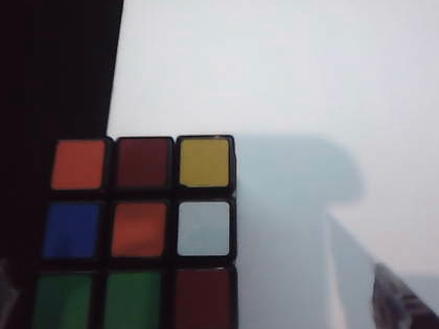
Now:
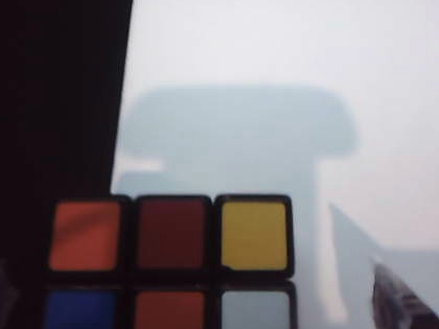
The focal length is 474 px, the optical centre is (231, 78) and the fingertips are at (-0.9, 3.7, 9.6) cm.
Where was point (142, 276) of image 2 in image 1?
[120, 193]
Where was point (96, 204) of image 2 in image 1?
[87, 143]
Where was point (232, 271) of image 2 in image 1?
[187, 187]
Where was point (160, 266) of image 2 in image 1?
[134, 186]
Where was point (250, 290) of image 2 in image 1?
[200, 201]
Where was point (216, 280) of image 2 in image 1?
[176, 193]
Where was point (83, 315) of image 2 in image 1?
[75, 221]
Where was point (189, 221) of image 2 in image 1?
[156, 154]
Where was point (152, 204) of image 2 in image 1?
[128, 142]
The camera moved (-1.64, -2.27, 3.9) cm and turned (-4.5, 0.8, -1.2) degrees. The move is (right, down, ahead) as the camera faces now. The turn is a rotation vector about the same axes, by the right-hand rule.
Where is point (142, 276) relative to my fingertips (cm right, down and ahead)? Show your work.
Same point in image 1: (120, 193)
Lens distortion: small
Without the rotation = (120, 193) rotated by (4.5, -0.8, 1.2) degrees = (113, 152)
Shift in y = 152 - 276 = -124 px
Pixels from centre = 152 - 78 = 74 px
Depth = (focal length · move down - pixels from centre · move ahead) / shift = (474 · (-2.27) - 74 · 3.9) / (-124) = (-1075.98 - 288.6) / (-124) = -1364.58 / (-124) = 11.0 cm
Right of the camera = (x - centre x) · depth / focal length = (142 - 231) · 11.0 / 474 = -2.1 cm
Down from the camera = (y - centre y) · depth / focal length = (276 - 78) · 11.0 / 474 = 4.6 cm
From the fingertips = (right, down, depth) - fingertips = (-2.1, 4.6, 11.0) - (-0.9, 3.7, 9.6) = (-1.2, 0.9, 1.4) cm
Between the fingers? maybe
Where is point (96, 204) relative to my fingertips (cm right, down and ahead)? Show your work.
Same point in image 1: (87, 143)
Lens distortion: small
Without the rotation = (87, 143) rotated by (4.5, -0.8, 1.2) degrees = (80, 103)
Shift in y = 103 - 204 = -101 px
Pixels from centre = 103 - 78 = 25 px
Depth = (focal length · move down - pixels from centre · move ahead) / shift = (474 · (-2.27) - 25 · 3.9) / (-101) = (-1075.98 - 97.5) / (-101) = -1173.48 / (-101) = 11.6 cm
Right of the camera = (x - centre x) · depth / focal length = (96 - 231) · 11.6 / 474 = -3.3 cm
Down from the camera = (y - centre y) · depth / focal length = (204 - 78) · 11.6 / 474 = 3.1 cm
From the fingertips = (right, down, depth) - fingertips = (-3.3, 3.1, 11.6) - (-0.9, 3.7, 9.6) = (-2.4, -0.6, 2.0) cm
Between the fingers? no
